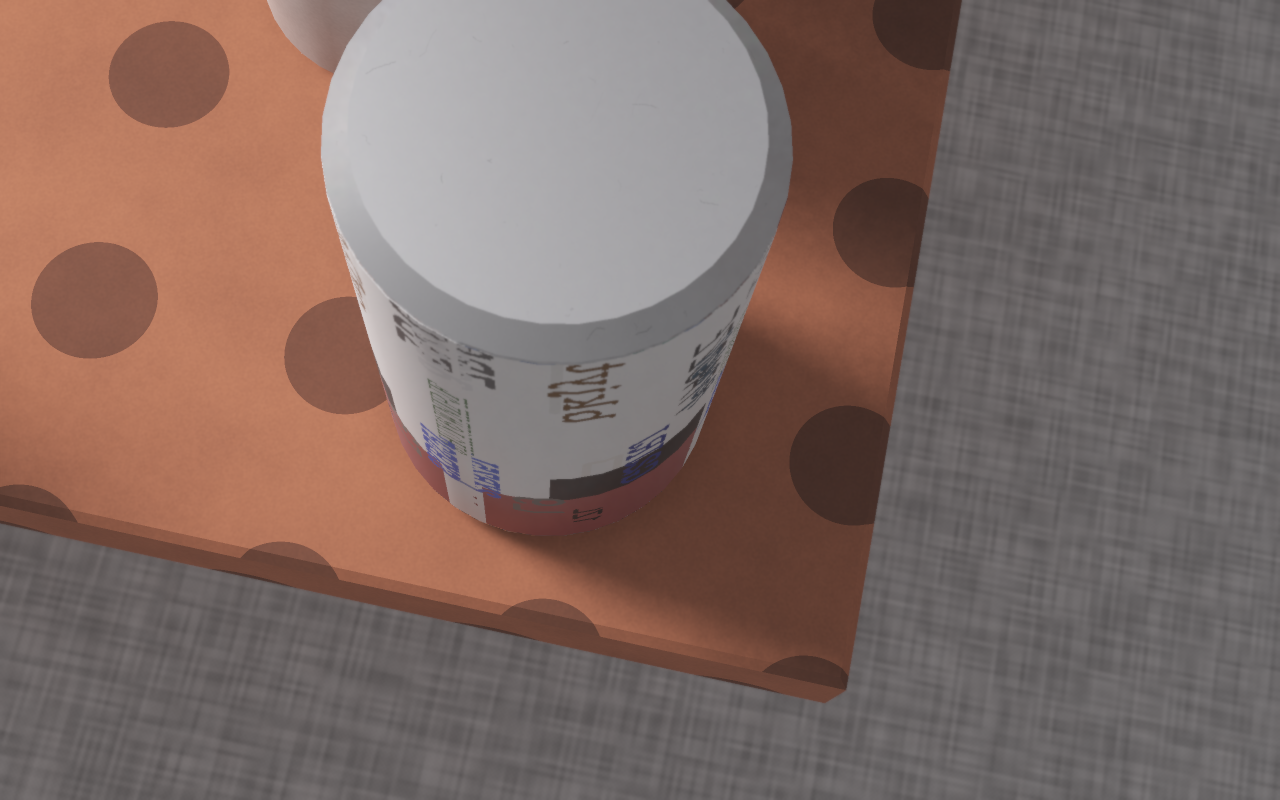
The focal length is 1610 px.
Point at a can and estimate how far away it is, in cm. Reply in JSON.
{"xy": [554, 237], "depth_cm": 21.7}
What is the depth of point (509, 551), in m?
0.328
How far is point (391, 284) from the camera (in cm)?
21.6
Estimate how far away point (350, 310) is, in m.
0.340
